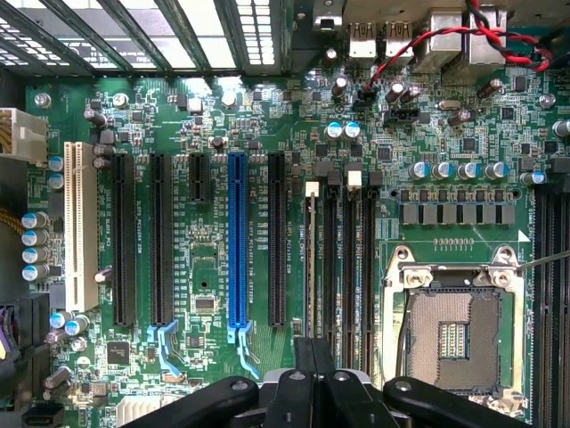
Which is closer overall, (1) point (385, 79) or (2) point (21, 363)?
(2) point (21, 363)

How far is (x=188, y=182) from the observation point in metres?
0.190

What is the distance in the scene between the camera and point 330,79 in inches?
7.43

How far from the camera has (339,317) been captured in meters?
0.190

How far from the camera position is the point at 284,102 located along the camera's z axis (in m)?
0.189

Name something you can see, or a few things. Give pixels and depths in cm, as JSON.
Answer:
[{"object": "ram", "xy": [309, 267], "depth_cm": 18.9}]

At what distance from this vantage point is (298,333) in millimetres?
191

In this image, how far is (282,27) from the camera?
14.1 cm

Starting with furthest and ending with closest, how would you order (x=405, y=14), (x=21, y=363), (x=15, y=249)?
(x=15, y=249)
(x=405, y=14)
(x=21, y=363)

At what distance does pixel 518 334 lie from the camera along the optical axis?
0.624 ft

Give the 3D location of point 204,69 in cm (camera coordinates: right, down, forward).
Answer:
(-4.2, -7.8, 18.3)

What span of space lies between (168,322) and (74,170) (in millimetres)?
91

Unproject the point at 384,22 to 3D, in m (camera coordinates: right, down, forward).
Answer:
(0.049, -0.096, 0.170)

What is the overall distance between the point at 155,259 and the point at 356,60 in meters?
0.145

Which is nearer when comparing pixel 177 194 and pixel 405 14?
pixel 405 14

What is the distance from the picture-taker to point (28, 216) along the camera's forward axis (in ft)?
0.591

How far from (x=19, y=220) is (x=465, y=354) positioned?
0.251m

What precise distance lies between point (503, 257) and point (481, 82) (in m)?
0.095
